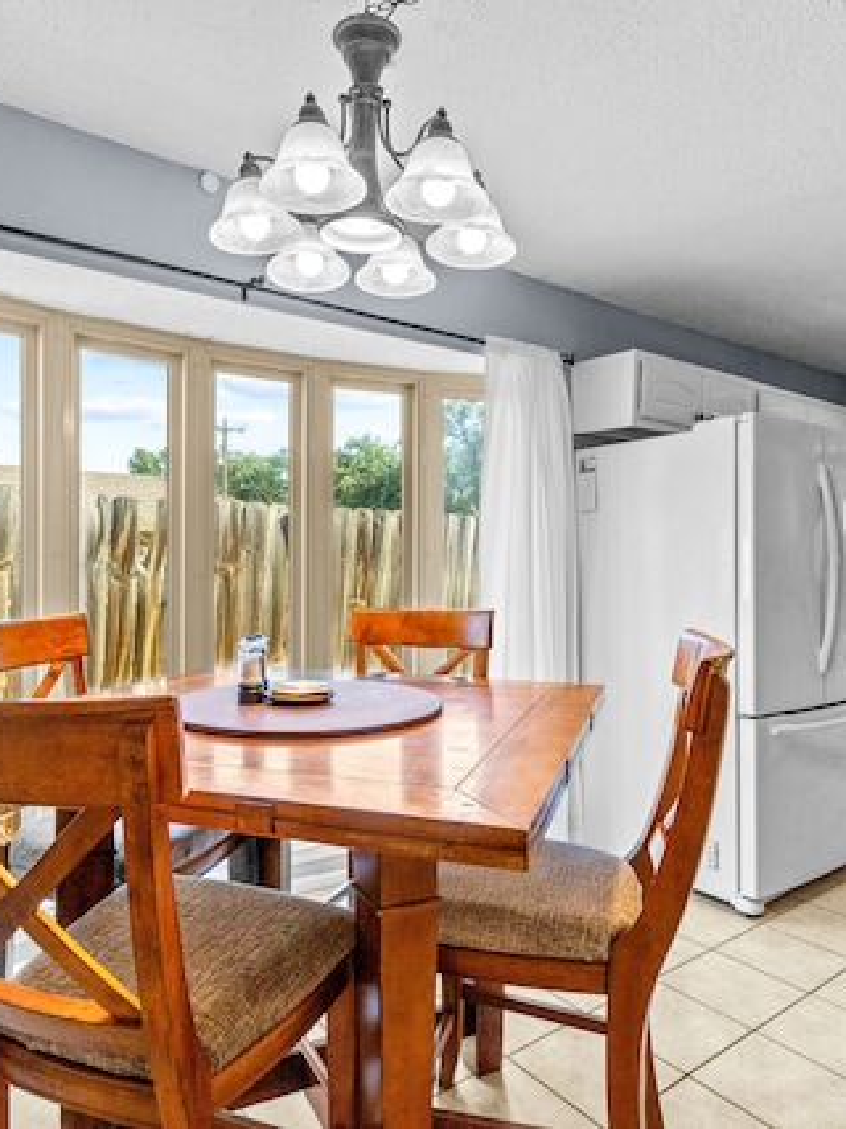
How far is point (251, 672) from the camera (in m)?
1.763
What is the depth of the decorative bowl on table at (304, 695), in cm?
171.4
